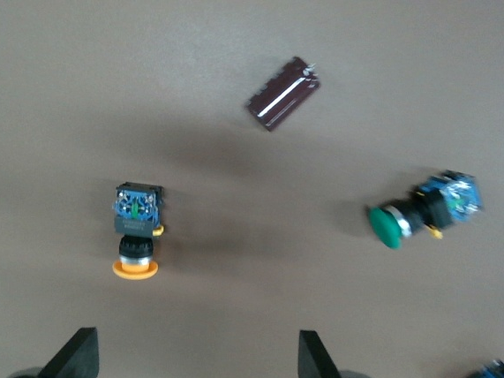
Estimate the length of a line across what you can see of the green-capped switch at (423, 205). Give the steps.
Physical size ≈ 4.7 cm
Edge pixels: (414, 186), (439, 238)
Size in the image = sqrt((439 - 414)^2 + (238 - 186)^2) = 58 px
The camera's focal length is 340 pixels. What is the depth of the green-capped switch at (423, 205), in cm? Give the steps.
Depth = focal length * physical size / size in the image = 340 * 4.7 / 58 = 27.6 cm
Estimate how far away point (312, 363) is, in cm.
12.3
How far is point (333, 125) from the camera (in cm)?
27.8
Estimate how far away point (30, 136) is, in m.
0.286
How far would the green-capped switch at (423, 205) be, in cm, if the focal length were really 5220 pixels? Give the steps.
Depth = focal length * physical size / size in the image = 5220 * 4.7 / 58 = 423.0 cm
